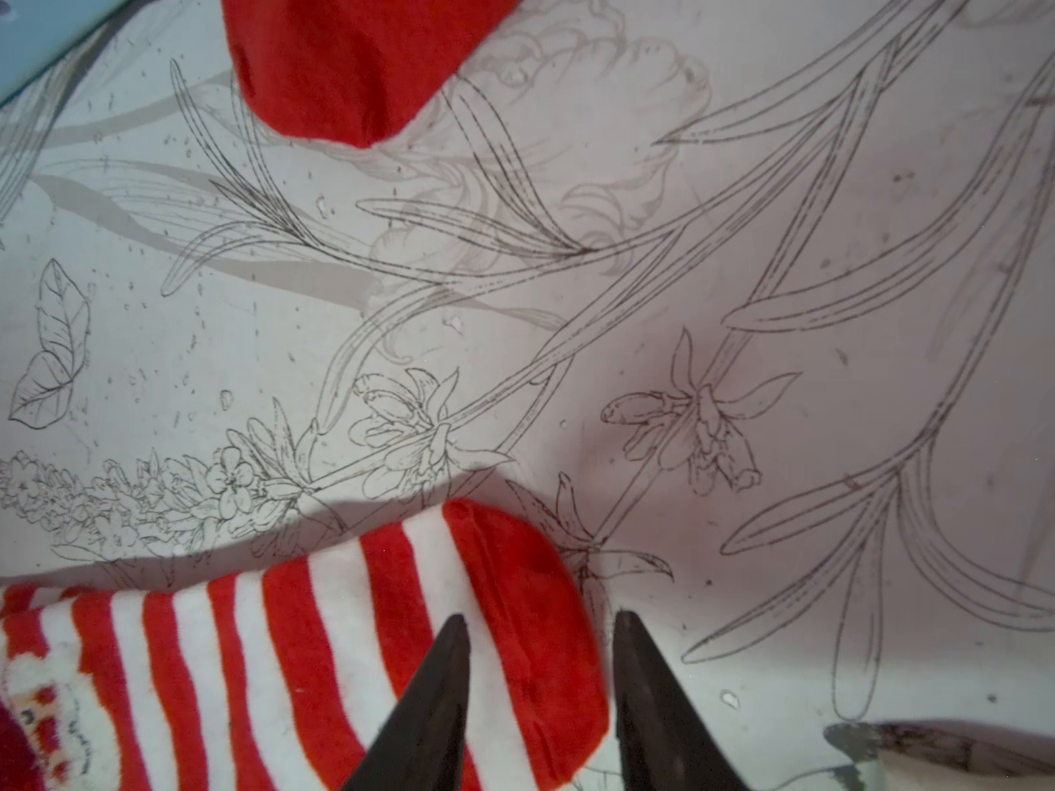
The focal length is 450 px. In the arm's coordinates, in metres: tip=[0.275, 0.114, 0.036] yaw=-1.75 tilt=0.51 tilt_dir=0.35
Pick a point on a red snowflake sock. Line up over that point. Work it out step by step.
Red snowflake sock: at (342, 67)
Spot straight below the gripper: (568, 588)
Offset right in the image ≈ -0.063 m
Offset up in the image ≈ 0.132 m
Image right, in the arm's axes = (cos(yaw), sin(yaw)) = (cos(-1.75), sin(-1.75)) = (-0.178, -0.984)
Image up, in the arm's axes = (-sin(yaw), cos(yaw)) = (0.984, -0.178)
Move = offset right × image right + offset up × image up = -0.063 × (-0.178, -0.984) + 0.132 × (0.984, -0.178) = (0.141, 0.038) m
New position = tip + move = (0.275, 0.114) + (0.141, 0.038) = (0.416, 0.152) m
Length of the move = √(0.141² + 0.038²) = 0.146 m
Lined up to begin with (within 0.02 m)? 0.146 ≥ 0.02, so no
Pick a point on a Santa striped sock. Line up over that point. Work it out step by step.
Santa striped sock: at (237, 682)
Spot straight below the gripper: (568, 588)
Offset right in the image ≈ -0.109 m
Offset up in the image ≈ -0.041 m
Image right, in the arm's axes = (cos(yaw), sin(yaw)) = (cos(-1.75), sin(-1.75)) = (-0.178, -0.984)
Image up, in the arm's axes = (-sin(yaw), cos(yaw)) = (0.984, -0.178)
Move = offset right × image right + offset up × image up = -0.109 × (-0.178, -0.984) + (-0.041) × (0.984, -0.178) = (-0.021, 0.115) m
New position = tip + move = (0.275, 0.114) + (-0.021, 0.115) = (0.254, 0.229) m
Length of the move = √((-0.021)² + 0.115²) = 0.117 m
Lined up to begin with (within 0.02 m)? 0.117 ≥ 0.02, so no
